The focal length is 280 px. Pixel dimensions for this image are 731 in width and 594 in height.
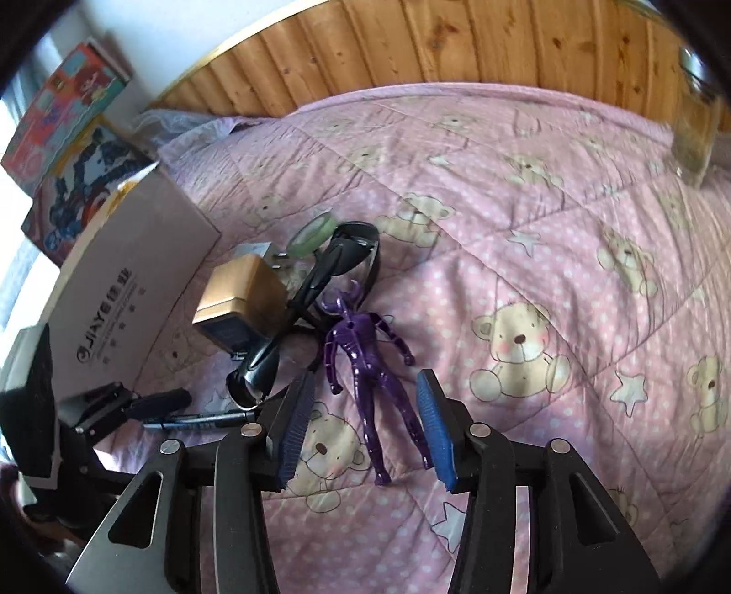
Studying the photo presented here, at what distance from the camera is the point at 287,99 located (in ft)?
1.517

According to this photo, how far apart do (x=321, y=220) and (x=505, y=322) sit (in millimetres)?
167

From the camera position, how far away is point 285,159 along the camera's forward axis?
35.2 cm

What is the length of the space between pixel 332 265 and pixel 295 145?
29.8 cm

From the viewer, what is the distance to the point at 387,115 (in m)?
0.339

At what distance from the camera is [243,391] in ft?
0.519

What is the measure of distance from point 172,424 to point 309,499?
13.0 centimetres

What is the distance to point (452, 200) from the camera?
213mm

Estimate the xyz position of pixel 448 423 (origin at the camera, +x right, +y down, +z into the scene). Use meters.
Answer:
(0.026, 0.037, 0.078)

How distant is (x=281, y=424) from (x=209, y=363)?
15.9 cm

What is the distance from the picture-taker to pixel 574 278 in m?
0.146

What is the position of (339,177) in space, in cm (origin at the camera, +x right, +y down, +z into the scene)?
(-2.4, -13.4, 28.0)

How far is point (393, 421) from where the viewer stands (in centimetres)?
14.2

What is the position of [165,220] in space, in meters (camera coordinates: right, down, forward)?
(-0.200, -0.084, 0.227)

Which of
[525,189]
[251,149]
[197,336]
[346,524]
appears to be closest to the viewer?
[346,524]

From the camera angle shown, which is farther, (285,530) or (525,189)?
(525,189)

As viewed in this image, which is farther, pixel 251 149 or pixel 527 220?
pixel 251 149

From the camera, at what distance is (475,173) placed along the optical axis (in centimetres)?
22.2

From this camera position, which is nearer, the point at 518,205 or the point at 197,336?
the point at 518,205

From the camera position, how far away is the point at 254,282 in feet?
0.565

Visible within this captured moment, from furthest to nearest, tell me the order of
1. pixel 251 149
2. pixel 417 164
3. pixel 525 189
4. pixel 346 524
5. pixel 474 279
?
pixel 251 149 → pixel 417 164 → pixel 525 189 → pixel 474 279 → pixel 346 524

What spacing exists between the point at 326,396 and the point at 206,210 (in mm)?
347

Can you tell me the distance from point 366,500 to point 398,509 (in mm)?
18
